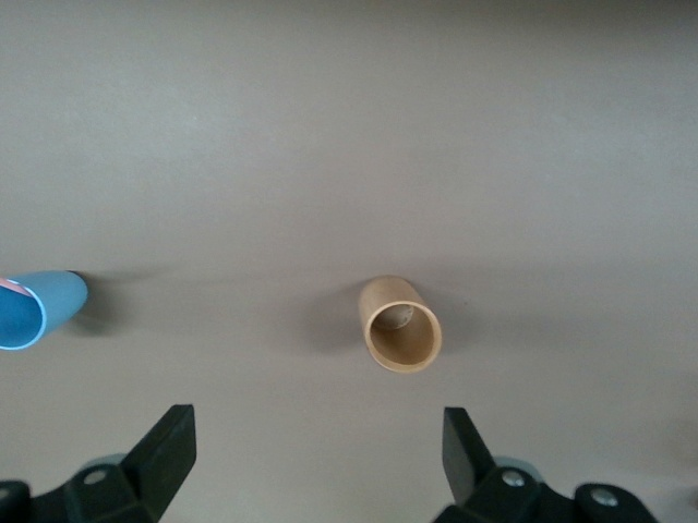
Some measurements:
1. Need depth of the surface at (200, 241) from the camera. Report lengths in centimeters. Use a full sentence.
From the viewpoint of this photo, the surface at (200, 241) is 53.9 centimeters away.
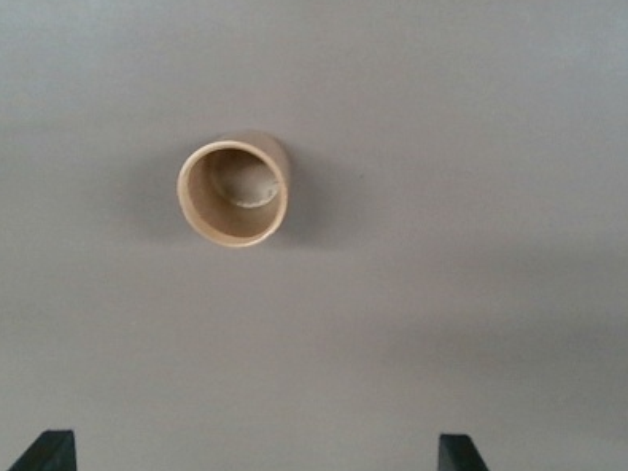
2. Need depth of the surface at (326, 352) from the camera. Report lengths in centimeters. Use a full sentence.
From the viewpoint of this photo, the surface at (326, 352) is 62.4 centimeters away.
